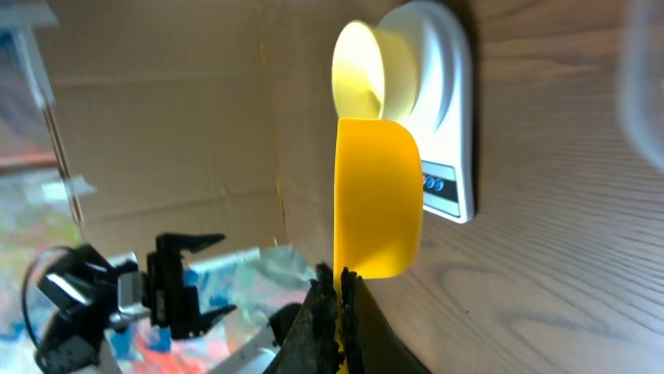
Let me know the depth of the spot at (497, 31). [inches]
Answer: around 11.0 in
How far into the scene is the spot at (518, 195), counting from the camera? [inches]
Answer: around 11.3 in
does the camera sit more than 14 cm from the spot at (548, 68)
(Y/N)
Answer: Y
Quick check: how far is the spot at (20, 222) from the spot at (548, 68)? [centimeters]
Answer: around 120.9 cm
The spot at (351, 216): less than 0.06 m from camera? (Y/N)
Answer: N
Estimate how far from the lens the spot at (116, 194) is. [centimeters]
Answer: around 97.3 cm
